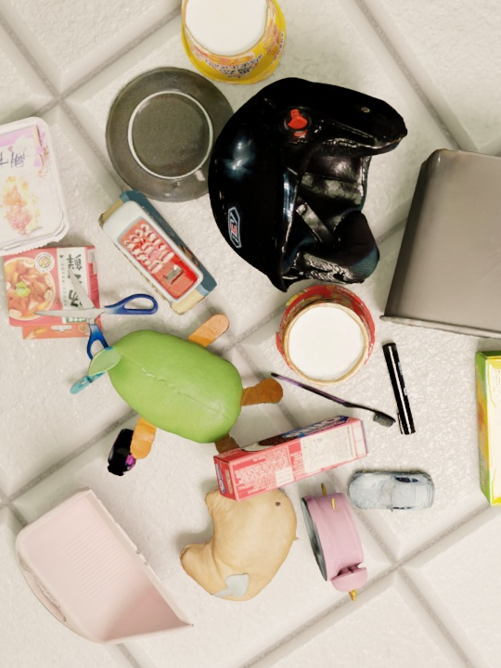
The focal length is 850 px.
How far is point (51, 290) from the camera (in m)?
1.13
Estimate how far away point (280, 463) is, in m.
1.10
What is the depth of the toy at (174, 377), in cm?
114.6
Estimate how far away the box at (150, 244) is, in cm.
112.0
